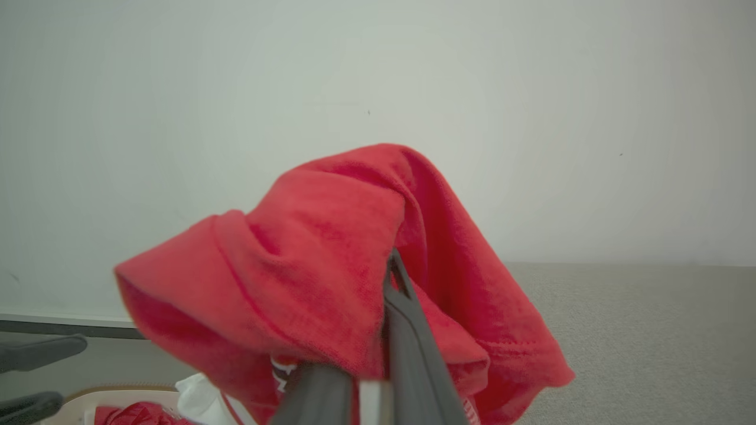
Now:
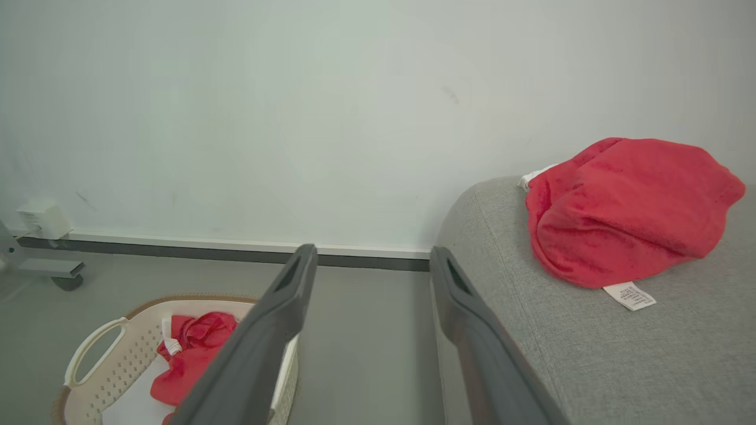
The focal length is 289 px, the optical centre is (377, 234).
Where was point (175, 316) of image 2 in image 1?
[99, 408]
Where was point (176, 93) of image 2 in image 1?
[124, 187]
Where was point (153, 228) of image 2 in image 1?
[88, 309]
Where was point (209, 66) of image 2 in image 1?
[157, 167]
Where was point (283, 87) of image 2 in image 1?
[225, 185]
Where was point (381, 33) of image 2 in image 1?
[310, 147]
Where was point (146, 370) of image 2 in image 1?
out of view
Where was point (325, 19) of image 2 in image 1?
[262, 135]
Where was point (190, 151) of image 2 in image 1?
[133, 238]
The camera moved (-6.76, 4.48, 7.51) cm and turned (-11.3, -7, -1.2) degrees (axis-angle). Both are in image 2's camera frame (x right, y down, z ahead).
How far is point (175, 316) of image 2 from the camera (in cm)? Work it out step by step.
Same point in image 1: (99, 408)
Lens distortion: too large to triangulate
Depth ≈ 49.6 cm
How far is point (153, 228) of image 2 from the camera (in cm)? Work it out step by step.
Same point in image 1: (88, 309)
Lens distortion: too large to triangulate
Depth ≈ 75.3 cm
